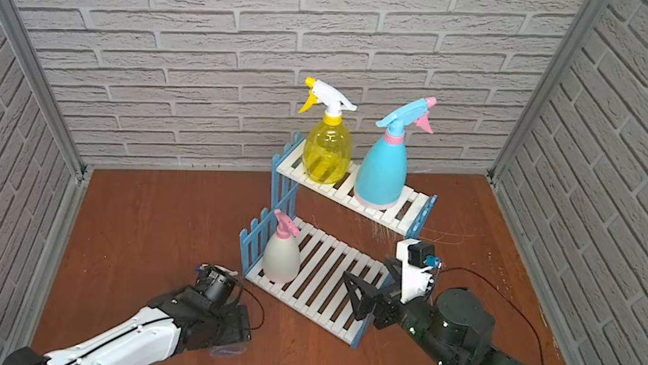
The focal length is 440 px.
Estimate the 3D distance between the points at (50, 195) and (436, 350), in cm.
97.8
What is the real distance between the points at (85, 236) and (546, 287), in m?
1.13
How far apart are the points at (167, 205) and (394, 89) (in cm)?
64.4
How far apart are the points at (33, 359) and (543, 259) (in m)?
1.11
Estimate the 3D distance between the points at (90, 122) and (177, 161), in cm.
24.6
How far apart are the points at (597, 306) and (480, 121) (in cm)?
50.9
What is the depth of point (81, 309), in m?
0.96
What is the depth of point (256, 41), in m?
0.98
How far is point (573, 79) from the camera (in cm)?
97.0
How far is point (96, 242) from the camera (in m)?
1.08
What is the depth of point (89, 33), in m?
0.96
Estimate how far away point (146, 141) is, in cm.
119.4
